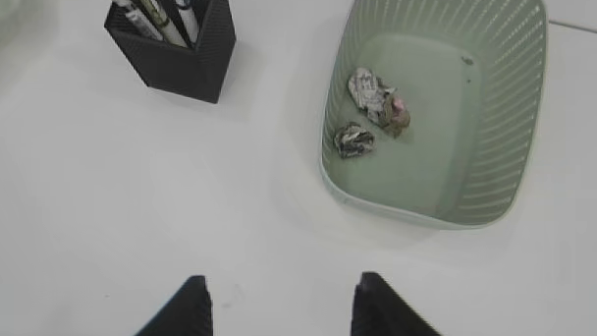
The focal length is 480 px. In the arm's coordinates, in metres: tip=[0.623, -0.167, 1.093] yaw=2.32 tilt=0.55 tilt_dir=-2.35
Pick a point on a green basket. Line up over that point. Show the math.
Green basket: pixel (518, 79)
Spot straight below the gripper: (283, 257)
Offset right in the picture: about 0.198 m
Offset up in the picture: about 0.147 m
Picture right, in the arm's axes = (cos(yaw), sin(yaw)) = (cos(2.32), sin(2.32)) = (-0.681, 0.732)
Picture up, in the arm's axes = (-sin(yaw), cos(yaw)) = (-0.732, -0.681)
Move = offset right * picture right + offset up * picture up = 0.198 * (-0.681, 0.732) + 0.147 * (-0.732, -0.681) = (-0.242, 0.045) m
Goal = tip + move = (0.623, -0.167) + (-0.242, 0.045) = (0.381, -0.122) m
Distance to move = sqrt((-0.242)^2 + 0.045^2) = 0.246 m
Lined up before the move (within 0.02 m)? 0.246 >= 0.02, so no
